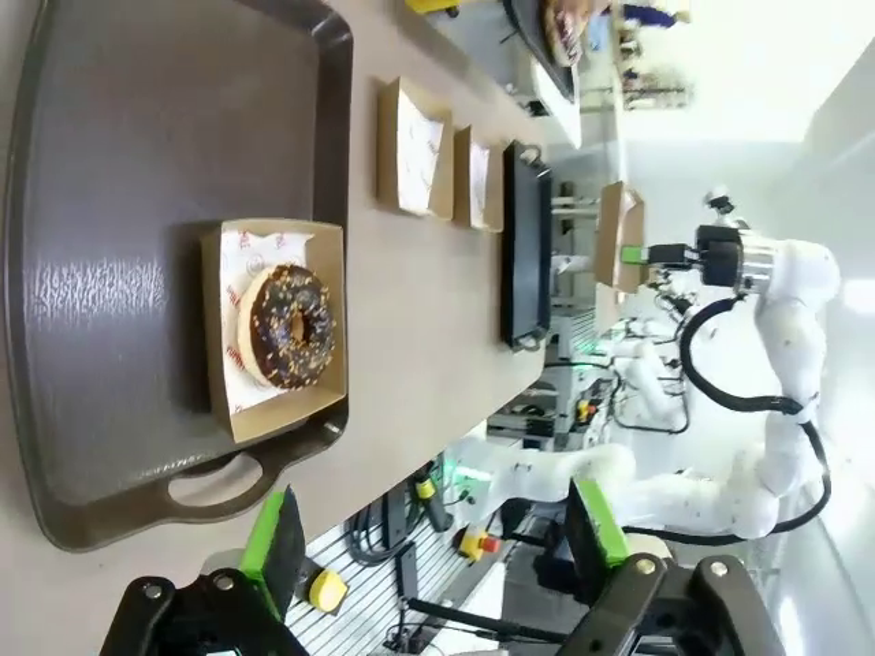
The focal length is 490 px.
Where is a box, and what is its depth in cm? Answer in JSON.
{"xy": [268, 417], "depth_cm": 35.0}
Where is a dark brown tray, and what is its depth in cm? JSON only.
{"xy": [171, 116], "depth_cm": 27.0}
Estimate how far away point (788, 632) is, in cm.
241.1
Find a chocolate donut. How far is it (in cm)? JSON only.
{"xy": [287, 321], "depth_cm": 34.5}
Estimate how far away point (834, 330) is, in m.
2.836
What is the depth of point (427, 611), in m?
0.750
